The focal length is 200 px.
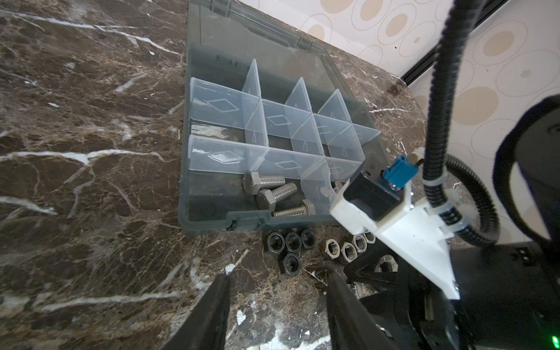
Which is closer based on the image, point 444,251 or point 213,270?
point 444,251

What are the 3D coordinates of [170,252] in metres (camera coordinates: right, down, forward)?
(-0.095, 0.064, 0.172)

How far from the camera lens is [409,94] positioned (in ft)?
2.168

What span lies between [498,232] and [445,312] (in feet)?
0.220

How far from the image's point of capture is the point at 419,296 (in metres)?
0.135

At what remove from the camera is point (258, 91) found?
0.227m

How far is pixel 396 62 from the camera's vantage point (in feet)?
2.250

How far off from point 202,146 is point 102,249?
4.20 inches

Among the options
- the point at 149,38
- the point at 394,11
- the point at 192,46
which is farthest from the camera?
the point at 394,11

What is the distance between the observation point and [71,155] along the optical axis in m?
0.169

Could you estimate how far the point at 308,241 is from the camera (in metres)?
0.238

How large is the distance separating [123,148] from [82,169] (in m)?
0.035

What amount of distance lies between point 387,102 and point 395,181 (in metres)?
0.507

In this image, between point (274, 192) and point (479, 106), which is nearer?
point (274, 192)

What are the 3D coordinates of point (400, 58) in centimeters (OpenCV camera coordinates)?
(41.8, -37.2, 67.4)

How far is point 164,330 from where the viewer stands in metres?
0.149

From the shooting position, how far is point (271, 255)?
0.697 ft
